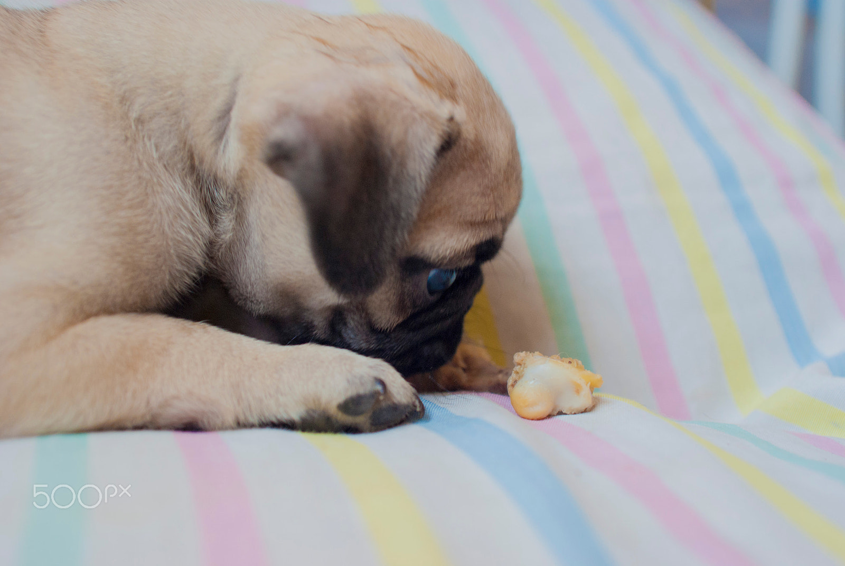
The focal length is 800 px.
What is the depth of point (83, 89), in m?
0.237
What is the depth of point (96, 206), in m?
0.222
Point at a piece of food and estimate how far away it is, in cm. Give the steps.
Location: (550, 386)
Edges: (508, 383), (601, 386)
Span in the image = sqrt((601 - 508)^2 + (386 - 383)^2) = 93 px
Real span ≈ 2.8 cm
Depth = focal length * real span / span in the image = 800 * 2.8 / 93 = 24.1 cm
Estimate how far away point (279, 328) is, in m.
0.262
